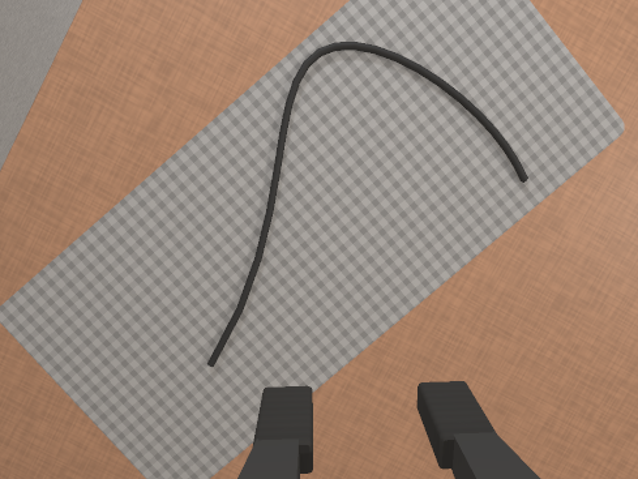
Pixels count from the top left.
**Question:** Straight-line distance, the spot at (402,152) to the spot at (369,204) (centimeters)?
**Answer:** Roughly 5.4 cm in a straight line.

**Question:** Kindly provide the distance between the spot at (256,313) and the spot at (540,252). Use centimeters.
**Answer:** Estimated: 26.5 cm.

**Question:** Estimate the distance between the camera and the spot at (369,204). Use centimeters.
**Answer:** Approximately 37.6 cm.

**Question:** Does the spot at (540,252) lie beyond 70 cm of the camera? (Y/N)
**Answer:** N

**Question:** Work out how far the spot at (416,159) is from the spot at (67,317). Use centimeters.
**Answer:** Looks like 34.6 cm.

